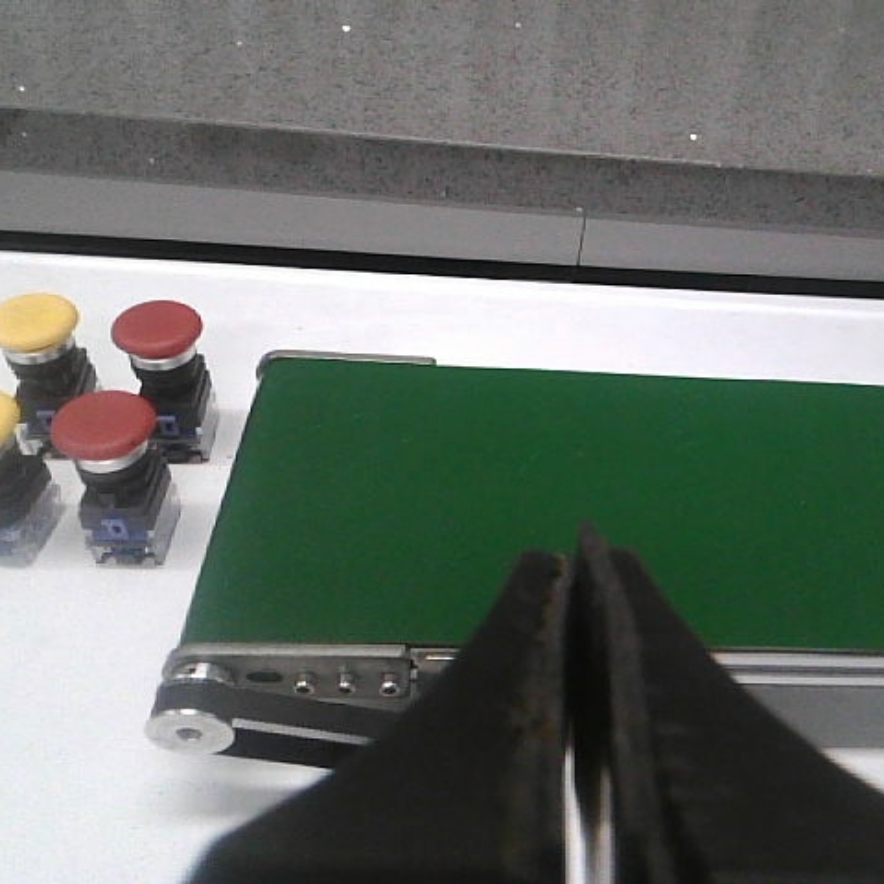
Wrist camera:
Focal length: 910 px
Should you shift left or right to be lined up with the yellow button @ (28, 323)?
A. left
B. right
A
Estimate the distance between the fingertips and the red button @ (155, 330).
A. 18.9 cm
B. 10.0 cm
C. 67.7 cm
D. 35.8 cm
D
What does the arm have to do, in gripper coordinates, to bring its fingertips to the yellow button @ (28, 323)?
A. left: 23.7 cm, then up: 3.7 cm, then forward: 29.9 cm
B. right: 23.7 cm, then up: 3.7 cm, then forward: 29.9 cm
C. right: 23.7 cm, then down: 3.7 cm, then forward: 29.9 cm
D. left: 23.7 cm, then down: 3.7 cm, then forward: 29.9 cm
D
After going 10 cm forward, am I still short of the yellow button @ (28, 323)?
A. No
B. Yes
B
